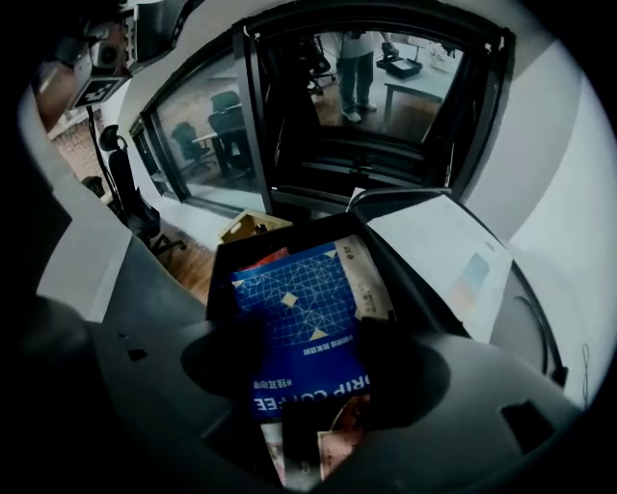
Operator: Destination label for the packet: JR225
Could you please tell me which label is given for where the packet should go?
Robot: JR225
Operator: How far does the camera sit from the spot at (225, 254)?
Robot: 12.3 cm
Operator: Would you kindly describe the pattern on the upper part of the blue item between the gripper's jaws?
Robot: It has a grid of thin, pale lines crossed by diagonals, with a few cream-coloured shapes.
Operator: Could you estimate how far the point at (230, 207) is from the camera?
Robot: 128.4 cm
Operator: Work out how much farther the point at (256, 307) lies from the camera than the point at (410, 270) does.
Robot: 3.2 cm
Operator: Length of the straight line joining the blue packet at (294, 309) and the spot at (225, 254)?
Robot: 8.0 cm
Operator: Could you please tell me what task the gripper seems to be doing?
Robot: Picking up or placing a packet
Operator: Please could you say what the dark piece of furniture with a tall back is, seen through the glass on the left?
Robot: An office chair
